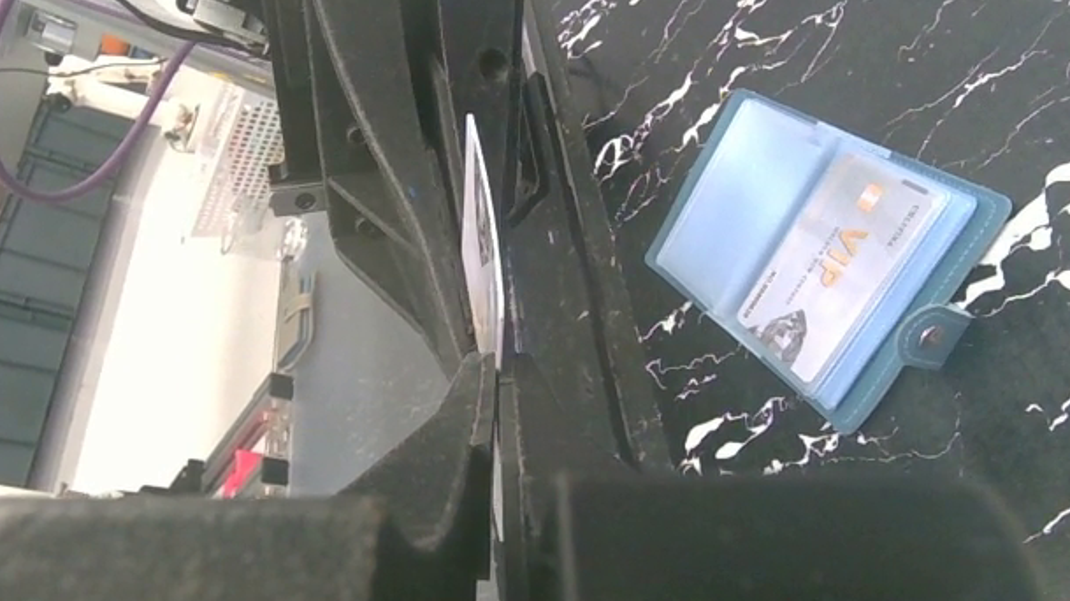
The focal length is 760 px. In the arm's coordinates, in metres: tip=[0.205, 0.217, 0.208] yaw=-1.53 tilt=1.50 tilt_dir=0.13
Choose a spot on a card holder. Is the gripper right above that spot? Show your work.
Card holder: at (747, 199)
Going straight down, the gripper lands at: (988, 516)
Gap right in the image ≈ -0.053 m
Gap up in the image ≈ 0.160 m
Image right, in the arm's axes = (cos(yaw), sin(yaw)) = (cos(-1.53), sin(-1.53)) = (0.041, -0.999)
Image up, in the arm's axes = (-sin(yaw), cos(yaw)) = (0.999, 0.041)
Move = gap right · image right + gap up · image up = -0.053 · (0.041, -0.999) + 0.160 · (0.999, 0.041) = (0.158, 0.060) m
Goal = tip + move = (0.205, 0.217) + (0.158, 0.060) = (0.363, 0.277) m
Length of the move = √(0.158² + 0.060²) = 0.169 m
Lined up (within 0.02 m)? 0.169 ≥ 0.02, so no
